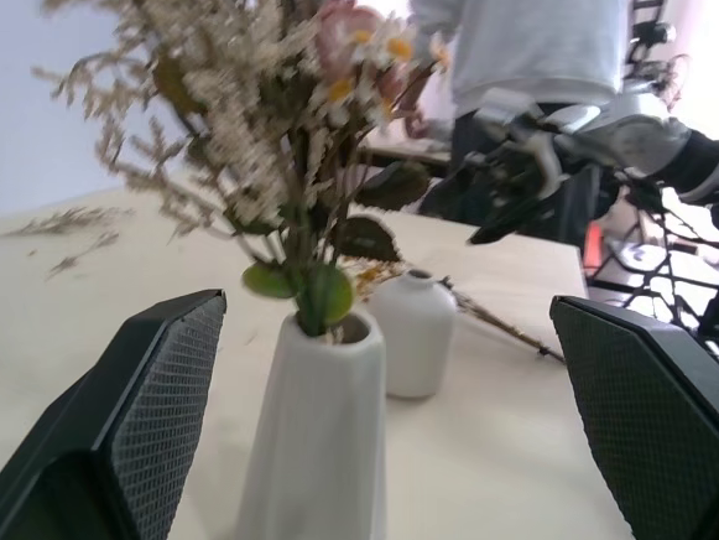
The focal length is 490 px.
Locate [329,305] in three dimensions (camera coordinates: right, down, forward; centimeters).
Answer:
(-1.2, 1.4, 19.1)

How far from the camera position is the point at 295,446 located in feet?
0.656

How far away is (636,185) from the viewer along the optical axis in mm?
465

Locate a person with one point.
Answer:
(522, 41)

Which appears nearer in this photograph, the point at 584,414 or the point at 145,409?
the point at 145,409

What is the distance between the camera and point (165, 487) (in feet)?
0.231

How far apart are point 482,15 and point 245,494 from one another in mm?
1048

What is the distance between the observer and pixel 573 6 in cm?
97.9

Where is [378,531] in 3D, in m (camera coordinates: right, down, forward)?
(0.009, 0.128, 0.235)

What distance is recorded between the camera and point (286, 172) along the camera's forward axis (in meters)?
0.161

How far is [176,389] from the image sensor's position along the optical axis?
0.245ft

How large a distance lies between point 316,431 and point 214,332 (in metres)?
0.115

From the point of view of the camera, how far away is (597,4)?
0.978 meters

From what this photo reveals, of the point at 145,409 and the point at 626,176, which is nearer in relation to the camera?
the point at 145,409

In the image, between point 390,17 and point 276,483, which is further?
point 276,483

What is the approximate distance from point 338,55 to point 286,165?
0.123ft

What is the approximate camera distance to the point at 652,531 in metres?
0.068

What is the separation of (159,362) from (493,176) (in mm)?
404
